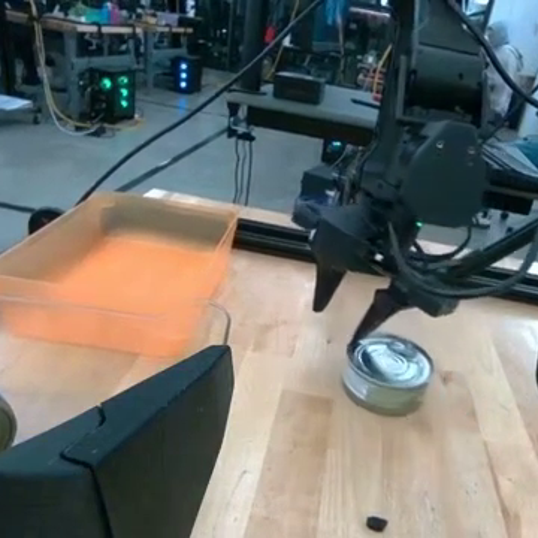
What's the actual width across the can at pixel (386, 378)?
Approximately 7.6 cm

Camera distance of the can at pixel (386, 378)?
Approximately 44.5 cm

